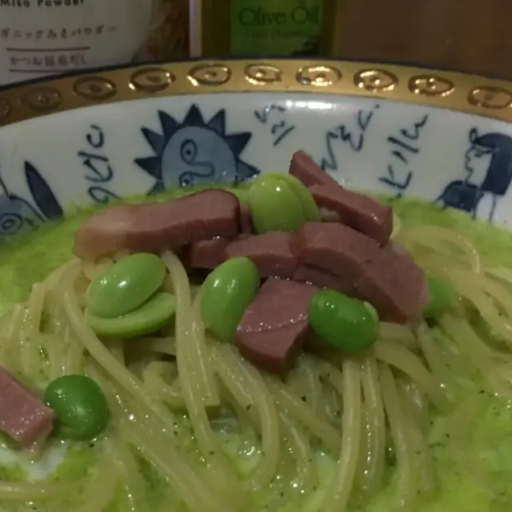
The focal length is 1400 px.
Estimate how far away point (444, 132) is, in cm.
38.4
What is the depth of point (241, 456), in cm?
30.0
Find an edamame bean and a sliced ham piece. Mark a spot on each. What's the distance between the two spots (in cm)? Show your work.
Edamame bean: at (136, 320), depth ~ 31.4 cm
Sliced ham piece: at (159, 225), depth ~ 32.3 cm
Gap across the image ~ 2.3 cm
Depth gap = 32.3 - 31.4 = 0.9 cm
Distance = sqrt(gap across the image**2 + depth gap**2) = sqrt(2.3**2 + 0.9**2) = 2.5 cm
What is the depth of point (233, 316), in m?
0.307
